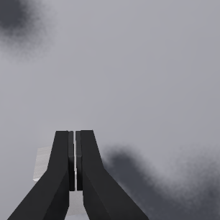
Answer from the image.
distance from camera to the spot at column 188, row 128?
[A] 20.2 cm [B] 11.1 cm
[A]
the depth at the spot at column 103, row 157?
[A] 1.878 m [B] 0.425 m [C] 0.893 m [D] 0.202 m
[D]
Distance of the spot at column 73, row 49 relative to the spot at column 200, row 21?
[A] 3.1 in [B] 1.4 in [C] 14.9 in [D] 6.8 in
[A]
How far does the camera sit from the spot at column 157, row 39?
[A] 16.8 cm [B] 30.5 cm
[A]
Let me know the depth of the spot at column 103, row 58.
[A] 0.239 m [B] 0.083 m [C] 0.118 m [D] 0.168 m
[D]
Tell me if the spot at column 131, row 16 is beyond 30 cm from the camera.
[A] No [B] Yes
[A]
